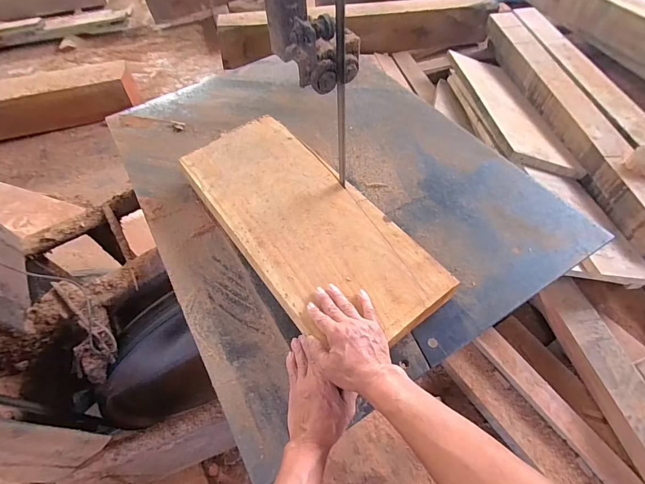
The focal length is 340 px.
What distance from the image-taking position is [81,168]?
6.833 ft

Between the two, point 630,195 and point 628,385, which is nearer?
point 628,385

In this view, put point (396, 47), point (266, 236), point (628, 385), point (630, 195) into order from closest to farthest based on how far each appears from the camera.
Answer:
point (266, 236) < point (628, 385) < point (630, 195) < point (396, 47)

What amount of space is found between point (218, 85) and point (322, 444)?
3.193 ft

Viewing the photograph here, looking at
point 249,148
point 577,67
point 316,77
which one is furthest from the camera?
point 577,67

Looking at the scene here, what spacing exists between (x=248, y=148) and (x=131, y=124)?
417mm

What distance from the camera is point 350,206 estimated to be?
2.143ft

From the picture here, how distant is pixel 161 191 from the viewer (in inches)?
31.16

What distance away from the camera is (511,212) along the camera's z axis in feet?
2.268

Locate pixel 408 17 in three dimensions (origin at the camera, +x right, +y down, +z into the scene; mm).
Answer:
(530, -1389, 2143)

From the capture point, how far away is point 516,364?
117.7 centimetres

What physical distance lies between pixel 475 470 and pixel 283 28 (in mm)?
610

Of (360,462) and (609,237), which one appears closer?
(609,237)

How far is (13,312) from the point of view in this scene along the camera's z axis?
64.7 cm

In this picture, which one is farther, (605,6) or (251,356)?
(605,6)

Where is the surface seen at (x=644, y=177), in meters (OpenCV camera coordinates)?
(1.220, -0.242, 1.311)

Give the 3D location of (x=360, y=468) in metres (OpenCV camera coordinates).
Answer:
(0.128, 0.759, 1.149)

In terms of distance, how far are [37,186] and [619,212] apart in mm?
2911

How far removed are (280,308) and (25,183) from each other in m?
2.225

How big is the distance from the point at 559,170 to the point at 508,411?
1.012 metres

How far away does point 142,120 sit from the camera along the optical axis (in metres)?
0.950

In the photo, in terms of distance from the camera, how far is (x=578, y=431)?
3.576 feet

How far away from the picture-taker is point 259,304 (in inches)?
24.33
